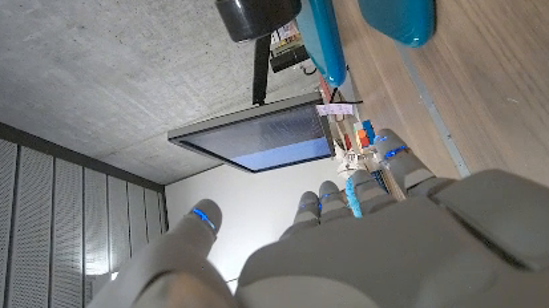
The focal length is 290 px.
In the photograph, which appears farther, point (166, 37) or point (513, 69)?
point (166, 37)

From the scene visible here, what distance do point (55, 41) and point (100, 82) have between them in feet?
0.88

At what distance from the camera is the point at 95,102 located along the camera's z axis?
1492mm

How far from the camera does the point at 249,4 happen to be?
0.609ft

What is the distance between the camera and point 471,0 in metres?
0.18

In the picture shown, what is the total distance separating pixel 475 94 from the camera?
0.21 m

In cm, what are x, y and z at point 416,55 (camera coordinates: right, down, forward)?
(13.5, -8.7, 28.0)

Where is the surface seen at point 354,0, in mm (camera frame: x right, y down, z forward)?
(115, -205, 423)

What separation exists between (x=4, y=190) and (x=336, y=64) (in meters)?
1.75

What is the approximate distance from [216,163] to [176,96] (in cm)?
99.0

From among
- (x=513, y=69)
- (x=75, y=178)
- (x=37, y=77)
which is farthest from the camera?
(x=75, y=178)

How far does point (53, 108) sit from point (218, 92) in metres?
0.82

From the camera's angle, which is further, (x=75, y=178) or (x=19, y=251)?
(x=75, y=178)

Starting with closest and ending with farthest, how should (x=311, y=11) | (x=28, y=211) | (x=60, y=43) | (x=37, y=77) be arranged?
(x=311, y=11) → (x=60, y=43) → (x=37, y=77) → (x=28, y=211)

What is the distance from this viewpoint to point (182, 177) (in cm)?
260.6

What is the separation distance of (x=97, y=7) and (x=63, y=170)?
3.467 feet

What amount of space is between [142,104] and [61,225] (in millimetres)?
747

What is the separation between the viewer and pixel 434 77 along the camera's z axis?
0.26 m

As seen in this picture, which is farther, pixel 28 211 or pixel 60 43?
pixel 28 211

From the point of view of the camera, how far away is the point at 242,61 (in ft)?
4.92

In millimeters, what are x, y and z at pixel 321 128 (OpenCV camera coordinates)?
(124, -65, 791)

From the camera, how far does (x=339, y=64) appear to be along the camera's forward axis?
22.9 centimetres

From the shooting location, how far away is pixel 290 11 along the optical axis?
7.71 inches
